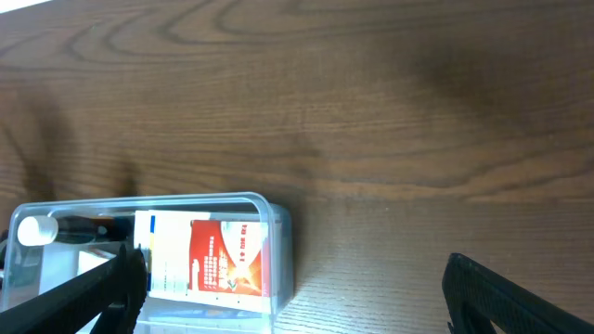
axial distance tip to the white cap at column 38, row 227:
17.5 centimeters
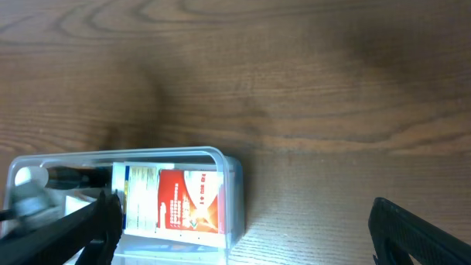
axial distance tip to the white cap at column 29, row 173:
17.6 centimeters
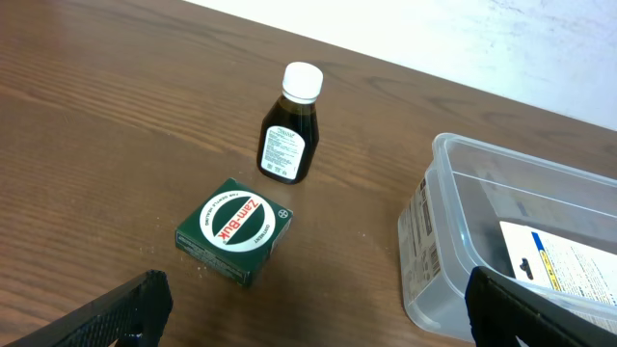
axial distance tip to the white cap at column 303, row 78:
17.9 centimeters
